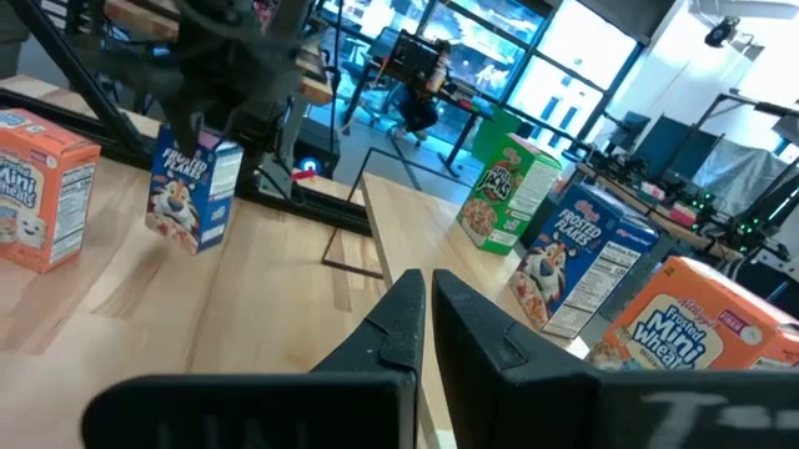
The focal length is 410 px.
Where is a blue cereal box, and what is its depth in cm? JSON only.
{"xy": [597, 236], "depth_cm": 32.7}
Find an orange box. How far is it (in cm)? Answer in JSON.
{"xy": [48, 156], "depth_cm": 31.9}
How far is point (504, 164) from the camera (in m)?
0.456
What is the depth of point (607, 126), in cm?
454.1
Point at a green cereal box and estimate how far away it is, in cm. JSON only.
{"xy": [519, 173], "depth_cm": 42.8}
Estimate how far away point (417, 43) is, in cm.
413.9
